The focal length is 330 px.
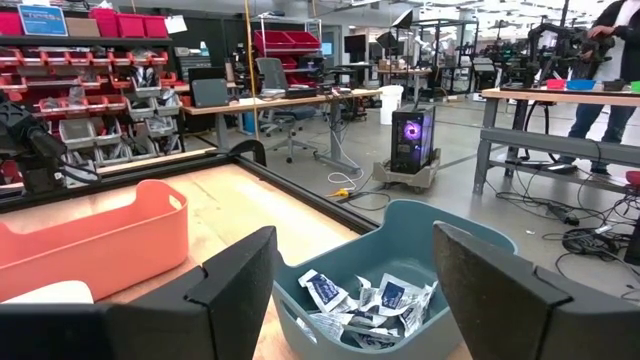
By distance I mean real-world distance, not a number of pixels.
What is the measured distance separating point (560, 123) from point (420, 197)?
2.100 metres

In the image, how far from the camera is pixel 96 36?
78.23 inches

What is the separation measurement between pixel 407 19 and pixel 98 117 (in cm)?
461.1

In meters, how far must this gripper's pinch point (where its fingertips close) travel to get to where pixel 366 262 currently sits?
0.269

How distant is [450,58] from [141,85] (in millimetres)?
4816

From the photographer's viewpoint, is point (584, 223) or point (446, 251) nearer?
point (446, 251)

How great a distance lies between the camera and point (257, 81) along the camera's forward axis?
3.618 meters

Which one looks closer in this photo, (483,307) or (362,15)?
(483,307)

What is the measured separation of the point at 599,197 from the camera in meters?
2.506

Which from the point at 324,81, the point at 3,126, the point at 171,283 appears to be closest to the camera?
the point at 171,283

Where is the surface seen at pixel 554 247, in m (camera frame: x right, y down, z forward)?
(1.418, 0.393, 1.933)

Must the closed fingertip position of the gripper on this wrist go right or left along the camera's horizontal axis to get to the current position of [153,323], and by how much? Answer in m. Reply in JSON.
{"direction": "left", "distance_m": 0.033}

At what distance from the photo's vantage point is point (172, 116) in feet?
7.679

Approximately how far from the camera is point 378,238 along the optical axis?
373 millimetres

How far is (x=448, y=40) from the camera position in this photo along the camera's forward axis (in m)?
5.250

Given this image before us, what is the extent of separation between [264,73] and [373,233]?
3.447m

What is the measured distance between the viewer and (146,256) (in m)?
0.361

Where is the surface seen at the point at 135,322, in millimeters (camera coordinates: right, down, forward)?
(-22, 17, 39)

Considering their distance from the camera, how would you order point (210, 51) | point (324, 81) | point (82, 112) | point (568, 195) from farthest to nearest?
point (210, 51), point (324, 81), point (568, 195), point (82, 112)

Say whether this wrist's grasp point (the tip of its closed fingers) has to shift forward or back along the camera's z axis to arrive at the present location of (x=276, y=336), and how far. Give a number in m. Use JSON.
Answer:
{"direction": "forward", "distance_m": 0.195}

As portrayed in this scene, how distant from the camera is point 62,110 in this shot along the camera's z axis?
1.959 m

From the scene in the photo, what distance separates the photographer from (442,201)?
2.595 metres

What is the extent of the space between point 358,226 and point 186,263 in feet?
0.775

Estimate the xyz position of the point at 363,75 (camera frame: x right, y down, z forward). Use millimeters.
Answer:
(750, -1875, 5632)

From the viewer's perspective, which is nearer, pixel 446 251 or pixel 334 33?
pixel 446 251

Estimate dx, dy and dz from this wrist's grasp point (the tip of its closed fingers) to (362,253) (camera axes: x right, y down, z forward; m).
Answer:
(0.036, 0.061, 0.252)

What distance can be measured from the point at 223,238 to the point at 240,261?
0.412m
